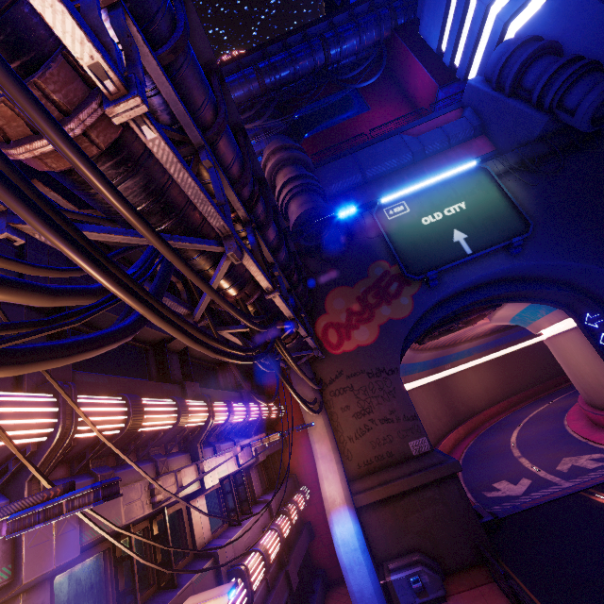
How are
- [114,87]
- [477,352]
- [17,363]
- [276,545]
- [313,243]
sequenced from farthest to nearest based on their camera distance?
[477,352]
[313,243]
[276,545]
[114,87]
[17,363]

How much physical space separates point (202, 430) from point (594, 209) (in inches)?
928

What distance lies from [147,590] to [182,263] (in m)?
7.47

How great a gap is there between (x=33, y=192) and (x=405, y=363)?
3460 centimetres

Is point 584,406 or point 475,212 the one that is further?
point 584,406

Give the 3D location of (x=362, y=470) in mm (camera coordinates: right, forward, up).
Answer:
(3099, 15375, -8576)

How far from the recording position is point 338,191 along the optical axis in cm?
2345

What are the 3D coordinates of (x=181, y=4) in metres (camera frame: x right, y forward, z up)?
(-1.98, 4.97, 4.90)

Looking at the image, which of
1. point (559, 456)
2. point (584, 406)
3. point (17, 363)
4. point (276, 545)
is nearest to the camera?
point (17, 363)

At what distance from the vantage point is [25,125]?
109 inches

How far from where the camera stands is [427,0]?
2906 cm

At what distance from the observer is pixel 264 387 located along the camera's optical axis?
64.6 ft

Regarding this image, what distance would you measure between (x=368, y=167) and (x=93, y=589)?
2517 centimetres

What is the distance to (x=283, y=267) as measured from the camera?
1219 centimetres

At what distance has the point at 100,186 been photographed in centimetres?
257

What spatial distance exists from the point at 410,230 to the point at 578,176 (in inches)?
421

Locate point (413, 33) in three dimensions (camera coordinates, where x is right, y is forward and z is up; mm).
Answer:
(12232, 33031, 29367)

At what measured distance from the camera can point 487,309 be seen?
22188 millimetres

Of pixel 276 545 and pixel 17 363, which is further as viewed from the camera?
pixel 276 545

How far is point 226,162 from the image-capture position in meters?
7.02

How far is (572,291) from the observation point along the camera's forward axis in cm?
1870

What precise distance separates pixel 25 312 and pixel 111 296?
4.88 m

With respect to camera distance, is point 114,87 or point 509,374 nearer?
point 114,87
